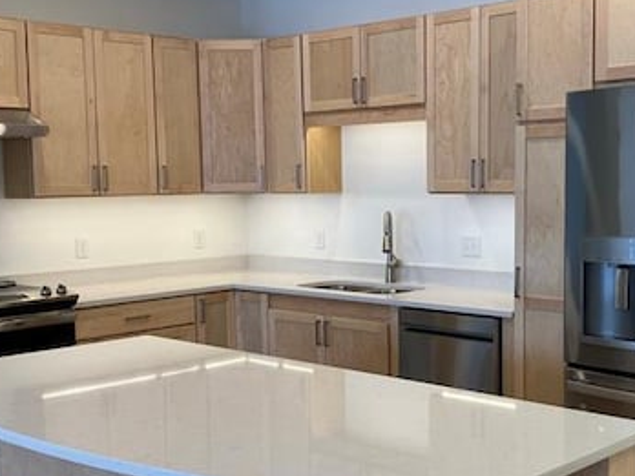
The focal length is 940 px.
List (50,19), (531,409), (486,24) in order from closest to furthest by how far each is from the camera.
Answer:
1. (531,409)
2. (486,24)
3. (50,19)

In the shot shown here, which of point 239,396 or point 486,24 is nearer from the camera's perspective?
point 239,396

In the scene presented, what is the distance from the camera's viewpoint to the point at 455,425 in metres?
2.14

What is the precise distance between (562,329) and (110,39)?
112 inches

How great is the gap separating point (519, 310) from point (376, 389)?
163cm

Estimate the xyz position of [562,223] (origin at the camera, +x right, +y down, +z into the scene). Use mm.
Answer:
(1015, -61, 3825)

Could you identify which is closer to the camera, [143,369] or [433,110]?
[143,369]

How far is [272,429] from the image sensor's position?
7.06ft

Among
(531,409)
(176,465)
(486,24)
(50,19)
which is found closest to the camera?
(176,465)

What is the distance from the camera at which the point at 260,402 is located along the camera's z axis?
2418mm

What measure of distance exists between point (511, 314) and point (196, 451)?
2.31 meters

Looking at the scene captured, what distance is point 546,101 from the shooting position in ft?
12.7

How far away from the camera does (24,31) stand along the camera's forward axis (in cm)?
477

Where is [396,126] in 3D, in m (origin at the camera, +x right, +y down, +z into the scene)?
(0.43, -0.60, 5.11)

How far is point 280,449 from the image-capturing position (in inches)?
78.2

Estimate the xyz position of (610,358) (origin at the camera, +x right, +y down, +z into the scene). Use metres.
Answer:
(1.12, 0.46, 3.51)

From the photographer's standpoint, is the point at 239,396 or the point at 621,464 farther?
the point at 239,396

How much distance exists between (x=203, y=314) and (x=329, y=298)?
2.59 feet

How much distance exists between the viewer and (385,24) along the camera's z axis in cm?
472

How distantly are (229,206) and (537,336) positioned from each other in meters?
2.65

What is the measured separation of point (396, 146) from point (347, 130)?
15.6 inches

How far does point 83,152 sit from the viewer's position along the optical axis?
498cm

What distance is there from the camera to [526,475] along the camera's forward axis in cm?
177
